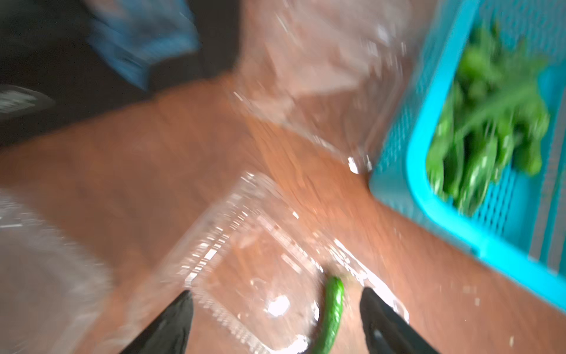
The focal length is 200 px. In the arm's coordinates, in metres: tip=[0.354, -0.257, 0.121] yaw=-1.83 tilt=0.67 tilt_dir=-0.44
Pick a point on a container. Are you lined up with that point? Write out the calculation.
Container: at (252, 262)
Going straight down, the gripper lands at: (265, 255)
Offset right in the picture ≈ -0.013 m
Offset up in the picture ≈ -0.006 m
Picture right, in the arm's axes = (cos(yaw), sin(yaw)) = (cos(-1.83), sin(-1.83)) = (-0.256, -0.967)
Picture up, in the arm's axes = (-sin(yaw), cos(yaw)) = (0.967, -0.256)
Move = offset right × picture right + offset up × picture up = -0.013 × (-0.256, -0.967) + (-0.006) × (0.967, -0.256) = (-0.002, 0.014) m
Target = tip + move = (0.354, -0.257) + (-0.002, 0.014) = (0.352, -0.243) m
Distance to move = √((-0.002)² + 0.014²) = 0.014 m
Lined up (within 0.02 m)? 0.014 < 0.02, so yes
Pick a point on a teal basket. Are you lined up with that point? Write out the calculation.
Teal basket: at (513, 234)
Going straight down, the gripper lands at: (265, 255)
Offset right in the picture ≈ 0.298 m
Offset up in the picture ≈ 0.017 m
Picture right, in the arm's axes = (cos(yaw), sin(yaw)) = (cos(-1.83), sin(-1.83)) = (-0.256, -0.967)
Picture up, in the arm's axes = (-sin(yaw), cos(yaw)) = (0.967, -0.256)
Move = offset right × picture right + offset up × picture up = 0.298 × (-0.256, -0.967) + 0.017 × (0.967, -0.256) = (-0.060, -0.293) m
Target = tip + move = (0.354, -0.257) + (-0.060, -0.293) = (0.294, -0.550) m
Distance to move = √((-0.060)² + (-0.293)²) = 0.299 m
Lined up (within 0.02 m)? 0.299 ≥ 0.02, so no
